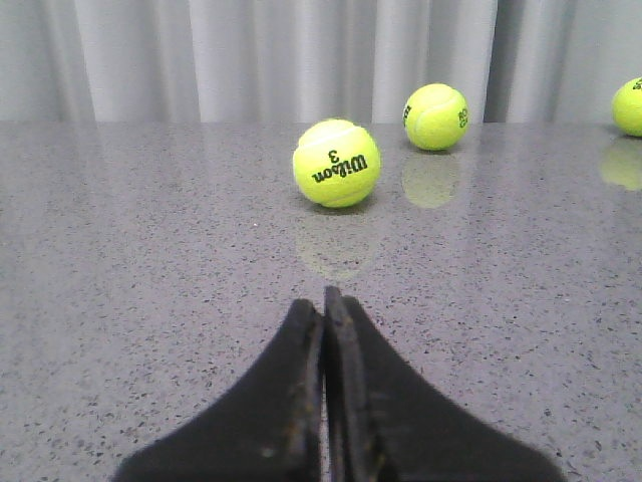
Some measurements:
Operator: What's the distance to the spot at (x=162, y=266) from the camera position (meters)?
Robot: 0.312
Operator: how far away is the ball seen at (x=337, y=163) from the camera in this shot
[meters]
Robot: 0.357
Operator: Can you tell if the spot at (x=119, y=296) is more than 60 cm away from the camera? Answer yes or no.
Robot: No.
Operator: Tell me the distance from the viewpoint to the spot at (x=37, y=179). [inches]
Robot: 18.4
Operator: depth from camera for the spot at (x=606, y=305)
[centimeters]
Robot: 26.5
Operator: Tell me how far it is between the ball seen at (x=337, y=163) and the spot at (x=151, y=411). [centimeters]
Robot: 21.0
